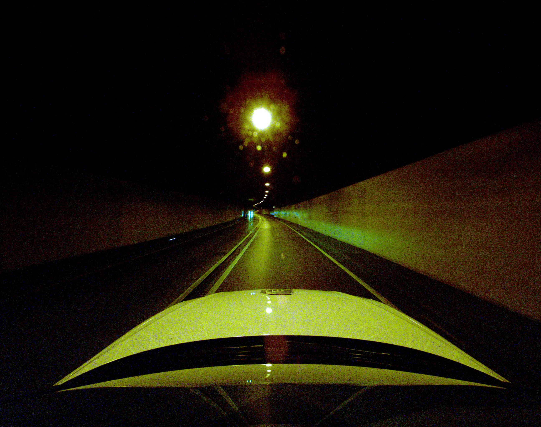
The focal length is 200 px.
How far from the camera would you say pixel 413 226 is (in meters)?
4.98

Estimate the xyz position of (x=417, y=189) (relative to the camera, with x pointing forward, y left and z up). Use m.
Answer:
(4.84, -3.43, 0.55)

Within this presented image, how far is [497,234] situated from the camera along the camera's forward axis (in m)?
3.10

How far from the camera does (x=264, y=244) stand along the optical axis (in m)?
9.82

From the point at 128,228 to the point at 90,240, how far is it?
1.83 metres

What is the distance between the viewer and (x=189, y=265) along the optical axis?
20.3 feet

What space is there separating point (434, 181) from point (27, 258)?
976 cm

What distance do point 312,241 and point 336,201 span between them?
2.60m

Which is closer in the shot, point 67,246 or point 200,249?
point 67,246

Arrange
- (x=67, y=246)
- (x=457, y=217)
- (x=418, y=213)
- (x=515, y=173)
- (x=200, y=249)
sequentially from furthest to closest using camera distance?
(x=200, y=249), (x=67, y=246), (x=418, y=213), (x=457, y=217), (x=515, y=173)

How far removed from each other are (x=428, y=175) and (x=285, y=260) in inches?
170

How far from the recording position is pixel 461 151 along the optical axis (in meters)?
3.70

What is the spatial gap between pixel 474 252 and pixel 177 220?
537 inches

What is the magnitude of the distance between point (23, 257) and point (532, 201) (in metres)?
9.91

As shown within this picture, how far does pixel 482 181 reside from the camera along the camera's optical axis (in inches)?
131

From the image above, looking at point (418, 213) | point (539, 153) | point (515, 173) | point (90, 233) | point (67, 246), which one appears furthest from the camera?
point (90, 233)

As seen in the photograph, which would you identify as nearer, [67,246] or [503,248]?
[503,248]

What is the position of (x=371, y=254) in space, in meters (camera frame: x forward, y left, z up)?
(6.47, -3.10, -1.33)

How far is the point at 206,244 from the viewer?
10.3 meters

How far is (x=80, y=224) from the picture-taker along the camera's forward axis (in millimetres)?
6419

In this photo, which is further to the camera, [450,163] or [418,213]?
[418,213]

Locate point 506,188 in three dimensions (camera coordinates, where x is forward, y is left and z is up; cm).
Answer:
(298, -343, 34)

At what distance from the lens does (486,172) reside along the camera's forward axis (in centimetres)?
326
